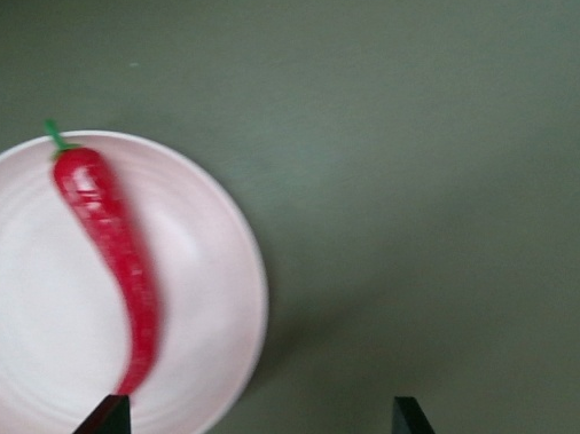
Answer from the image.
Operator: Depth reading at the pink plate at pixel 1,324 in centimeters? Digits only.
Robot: 26.6
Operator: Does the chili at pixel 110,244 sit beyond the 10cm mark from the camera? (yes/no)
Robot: Yes
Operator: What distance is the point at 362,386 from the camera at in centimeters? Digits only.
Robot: 28.0
